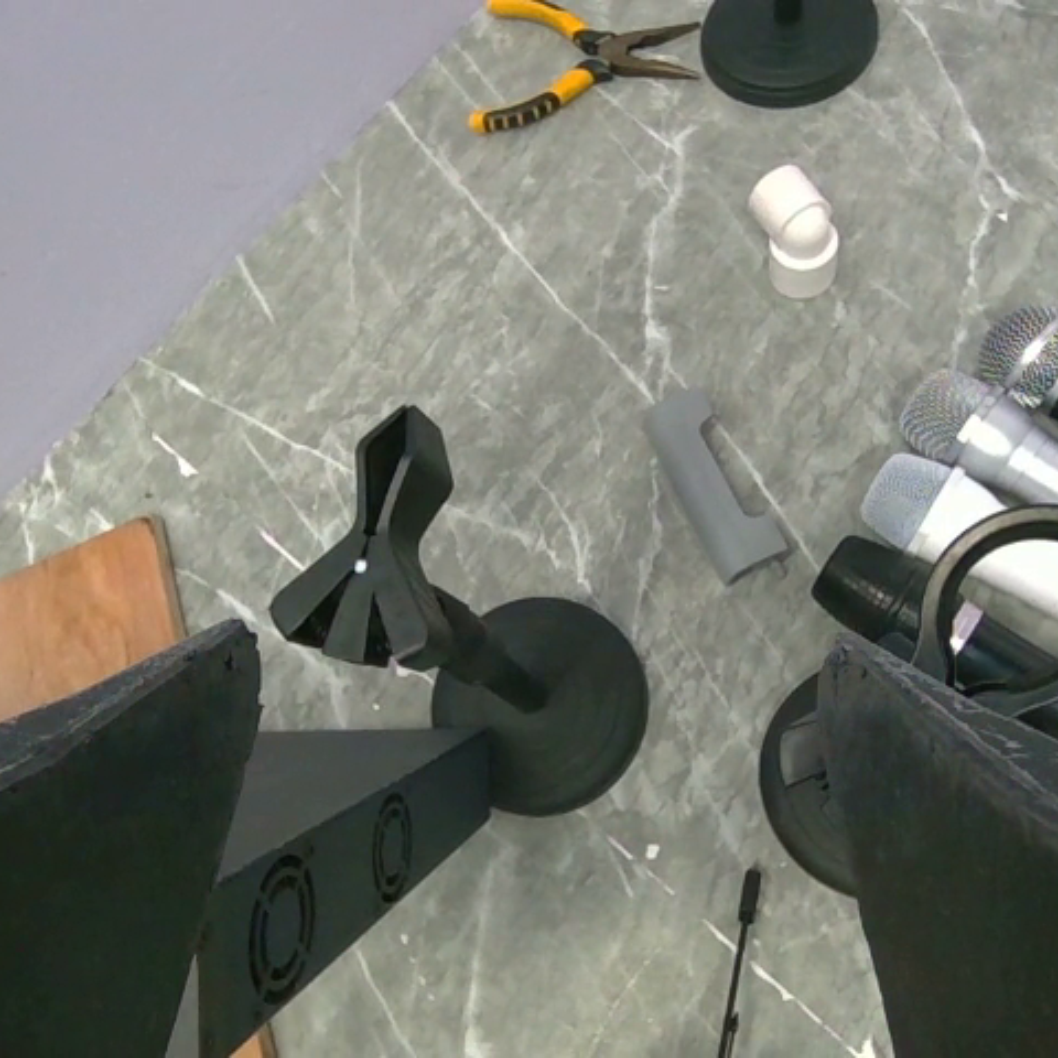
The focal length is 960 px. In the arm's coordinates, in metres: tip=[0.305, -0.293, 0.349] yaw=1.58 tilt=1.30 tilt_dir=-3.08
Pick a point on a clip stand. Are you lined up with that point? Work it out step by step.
Clip stand: at (384, 552)
Spot straight below the gripper: (693, 850)
Offset right in the image ≈ -0.070 m
Offset up in the image ≈ 0.063 m
Image right, in the arm's axes = (cos(yaw), sin(yaw)) = (cos(1.58), sin(1.58)) = (-0.009, 1.000)
Image up, in the arm's axes = (-sin(yaw), cos(yaw)) = (-1.000, -0.009)
Move = offset right × image right + offset up × image up = -0.070 × (-0.009, 1.000) + 0.063 × (-1.000, -0.009) = (-0.062, -0.071) m
New position = tip + move = (0.305, -0.293) + (-0.062, -0.071) = (0.243, -0.364) m
Length of the move = √((-0.062)² + (-0.071)²) = 0.094 m
Lined up (within 0.02 m)? 0.094 ≥ 0.02, so no
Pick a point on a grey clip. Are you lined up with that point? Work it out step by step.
Grey clip: at (719, 486)
Spot straight below the gripper: (693, 850)
Offset right in the image ≈ 0.023 m
Offset up in the image ≈ 0.176 m
Image right, in the arm's axes = (cos(yaw), sin(yaw)) = (cos(1.58), sin(1.58)) = (-0.009, 1.000)
Image up, in the arm's axes = (-sin(yaw), cos(yaw)) = (-1.000, -0.009)
Move = offset right × image right + offset up × image up = 0.023 × (-0.009, 1.000) + 0.176 × (-1.000, -0.009) = (-0.176, 0.021) m
New position = tip + move = (0.305, -0.293) + (-0.176, 0.021) = (0.129, -0.272) m
Length of the move = √((-0.176)² + 0.021²) = 0.177 m
Lined up (within 0.02 m)? 0.177 ≥ 0.02, so no
